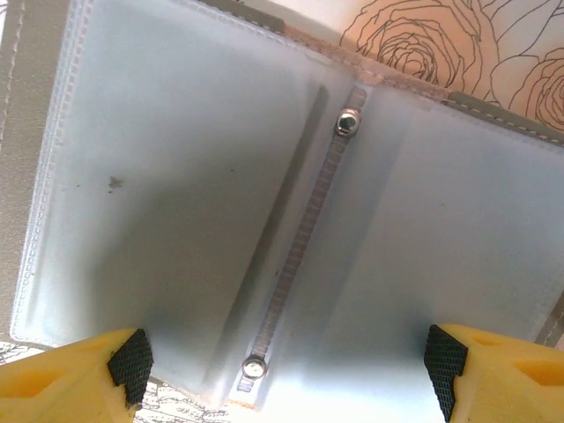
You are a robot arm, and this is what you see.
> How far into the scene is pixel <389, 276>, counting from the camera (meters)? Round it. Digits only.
0.10
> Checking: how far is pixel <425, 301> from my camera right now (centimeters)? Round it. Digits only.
10
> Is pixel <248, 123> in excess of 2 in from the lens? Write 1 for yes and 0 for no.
1
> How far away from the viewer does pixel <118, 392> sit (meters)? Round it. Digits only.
0.08
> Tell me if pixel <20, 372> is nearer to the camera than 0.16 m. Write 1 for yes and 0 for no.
1
